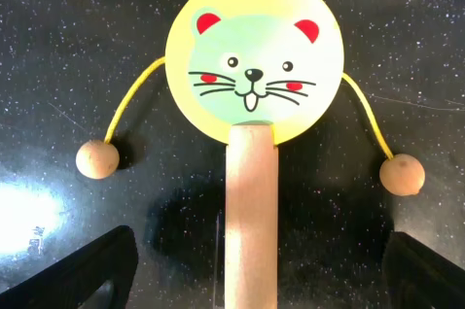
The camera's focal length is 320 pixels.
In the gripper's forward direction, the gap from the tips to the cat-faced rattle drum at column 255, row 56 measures 8 mm.
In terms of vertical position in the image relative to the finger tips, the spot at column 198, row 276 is further down.
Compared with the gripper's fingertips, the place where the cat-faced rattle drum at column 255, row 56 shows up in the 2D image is higher.
